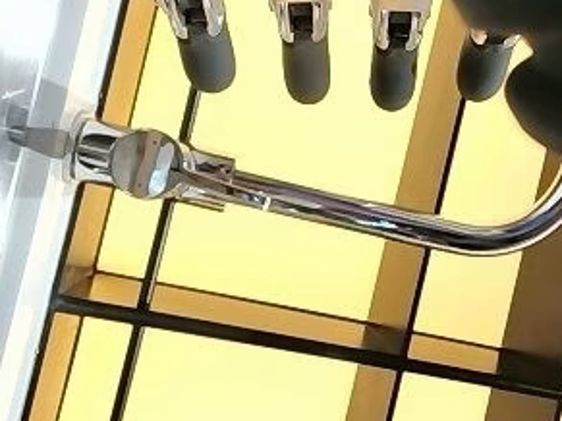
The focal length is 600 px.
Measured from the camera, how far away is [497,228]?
0.46 m

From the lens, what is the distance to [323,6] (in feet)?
0.51

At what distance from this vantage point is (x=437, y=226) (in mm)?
450

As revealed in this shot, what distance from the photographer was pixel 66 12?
39.0 cm

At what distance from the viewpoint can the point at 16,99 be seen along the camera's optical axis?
37.3cm

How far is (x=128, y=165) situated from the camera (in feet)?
1.23

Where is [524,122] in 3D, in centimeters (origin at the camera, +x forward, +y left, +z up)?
(6.2, -2.6, 0.9)

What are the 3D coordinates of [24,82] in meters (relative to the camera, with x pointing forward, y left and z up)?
(0.374, 0.153, 0.077)

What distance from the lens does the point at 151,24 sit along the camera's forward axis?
536 mm

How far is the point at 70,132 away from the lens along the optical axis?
0.39m

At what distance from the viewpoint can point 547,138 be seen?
0.06 metres
